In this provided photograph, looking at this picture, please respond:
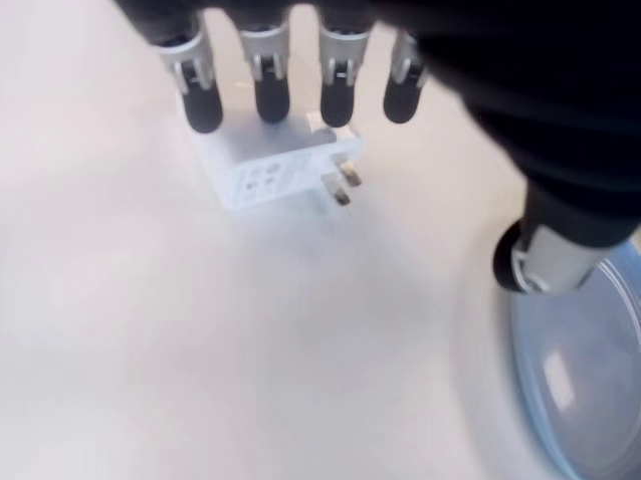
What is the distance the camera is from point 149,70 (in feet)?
0.649

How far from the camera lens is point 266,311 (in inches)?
6.11

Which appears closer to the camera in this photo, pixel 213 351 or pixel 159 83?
pixel 213 351

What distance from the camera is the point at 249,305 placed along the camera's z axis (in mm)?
154

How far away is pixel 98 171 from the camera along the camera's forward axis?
0.162m

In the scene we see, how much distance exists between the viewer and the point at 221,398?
0.135 meters

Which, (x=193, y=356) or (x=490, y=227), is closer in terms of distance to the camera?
(x=193, y=356)

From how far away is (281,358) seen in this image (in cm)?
14.8

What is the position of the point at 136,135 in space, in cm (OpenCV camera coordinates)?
(-8.5, -4.9, 17.6)

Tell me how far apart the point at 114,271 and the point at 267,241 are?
63mm

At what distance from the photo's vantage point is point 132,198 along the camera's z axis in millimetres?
161

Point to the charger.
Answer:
(272, 172)

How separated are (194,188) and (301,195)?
0.047 meters

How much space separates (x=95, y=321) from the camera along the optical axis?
0.133 m

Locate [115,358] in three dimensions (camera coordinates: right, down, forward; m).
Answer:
(-0.072, 0.042, 0.130)

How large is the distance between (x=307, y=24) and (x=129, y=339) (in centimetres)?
23.2

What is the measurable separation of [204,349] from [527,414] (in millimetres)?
147
